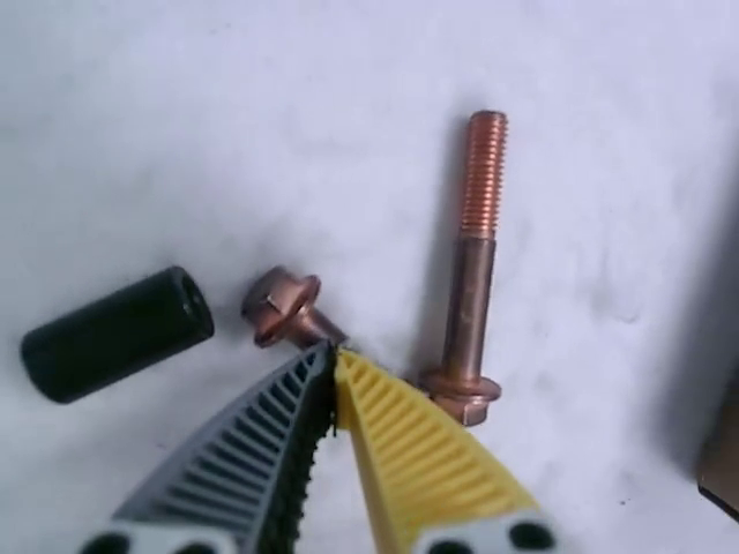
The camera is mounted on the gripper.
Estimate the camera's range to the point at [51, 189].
4.4 in.
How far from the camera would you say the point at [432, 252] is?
5.2 in.
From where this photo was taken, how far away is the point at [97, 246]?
4.6 in.
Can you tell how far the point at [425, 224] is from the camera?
5.1 in.
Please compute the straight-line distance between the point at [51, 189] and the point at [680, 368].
6.7 in.
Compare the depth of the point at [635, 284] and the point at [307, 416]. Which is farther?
The point at [635, 284].
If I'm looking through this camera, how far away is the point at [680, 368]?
6.0 in.
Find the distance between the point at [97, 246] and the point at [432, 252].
3.0 in.
